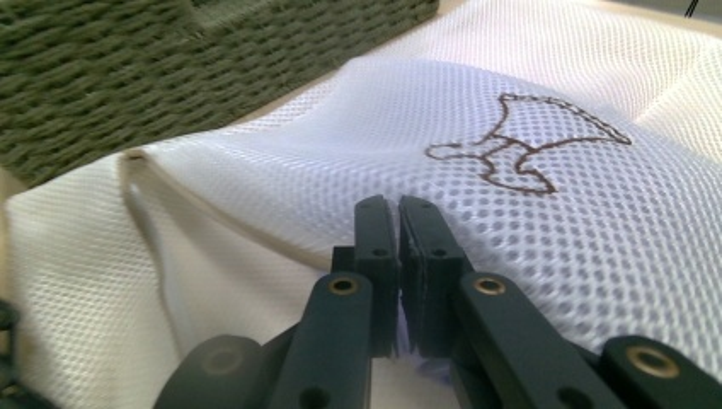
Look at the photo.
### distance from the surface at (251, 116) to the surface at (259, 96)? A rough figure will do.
Approximately 2 centimeters

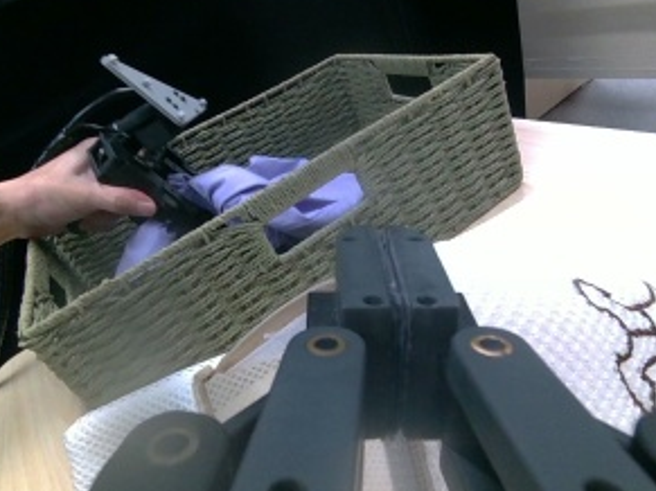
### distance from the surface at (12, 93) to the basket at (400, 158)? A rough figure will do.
Approximately 93 centimeters

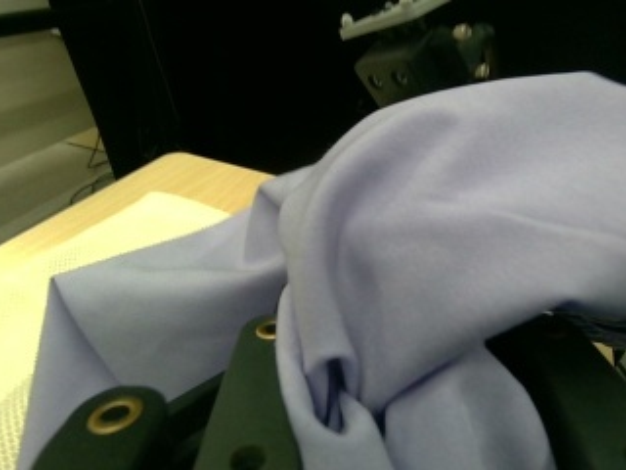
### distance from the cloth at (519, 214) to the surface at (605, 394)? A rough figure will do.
Approximately 3 centimeters

